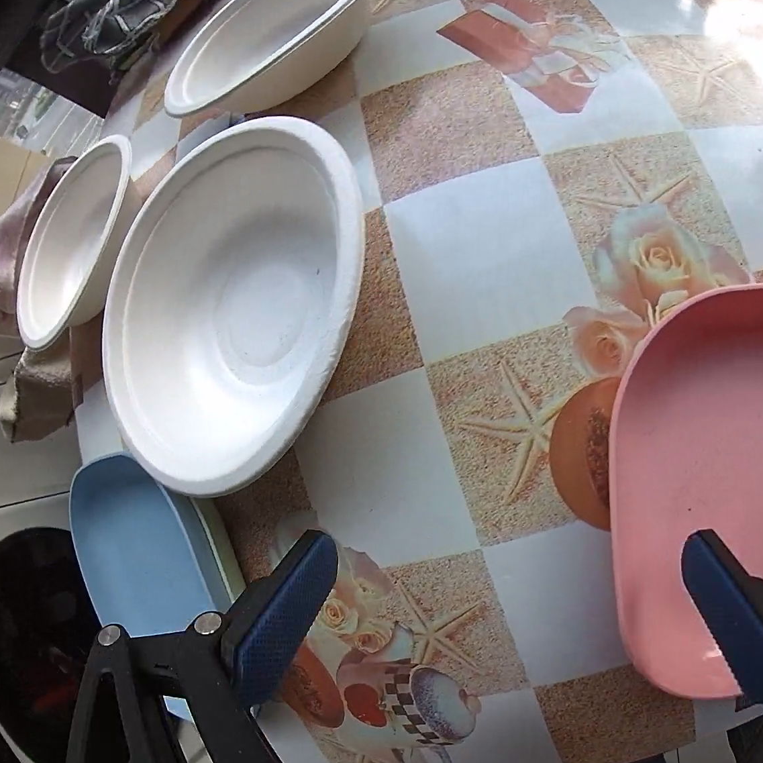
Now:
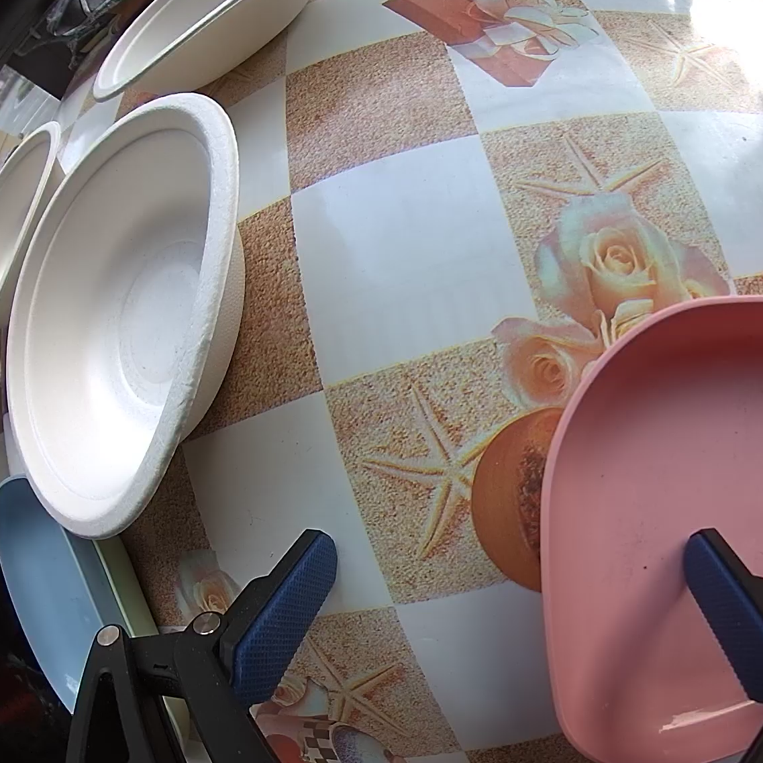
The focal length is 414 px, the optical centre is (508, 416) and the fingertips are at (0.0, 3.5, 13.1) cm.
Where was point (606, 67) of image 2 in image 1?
[640, 91]
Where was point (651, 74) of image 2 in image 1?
[677, 96]
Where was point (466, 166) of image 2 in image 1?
[533, 183]
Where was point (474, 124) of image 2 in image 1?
[535, 147]
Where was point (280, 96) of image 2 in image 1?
[358, 117]
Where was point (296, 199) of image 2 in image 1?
[387, 209]
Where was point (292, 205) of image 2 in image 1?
[385, 214]
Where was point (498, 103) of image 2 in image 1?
[554, 128]
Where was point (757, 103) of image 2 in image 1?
out of view
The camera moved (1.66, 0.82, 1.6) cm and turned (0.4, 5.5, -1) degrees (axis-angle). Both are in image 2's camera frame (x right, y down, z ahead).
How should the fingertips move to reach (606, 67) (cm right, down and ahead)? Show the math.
In image 1: (640, 91)
Lens distortion: too large to triangulate
Depth ≈ 13.1 cm
Right of the camera ≈ 4.4 cm
Down from the camera ≈ -15.6 cm
Offset = (right, down, depth) - fingertips = (4.4, -15.6, 13.1) - (0.0, 3.5, 13.1) = (4.4, -19.1, 0.0) cm
Between the fingers? no
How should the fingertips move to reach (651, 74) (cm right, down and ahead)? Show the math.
In image 1: (677, 96)
Lens distortion: too large to triangulate
Depth ≈ 13.1 cm
Right of the camera ≈ 6.5 cm
Down from the camera ≈ -15.6 cm
Offset = (right, down, depth) - fingertips = (6.5, -15.6, 13.1) - (0.0, 3.5, 13.1) = (6.5, -19.1, 0.0) cm
Between the fingers? no
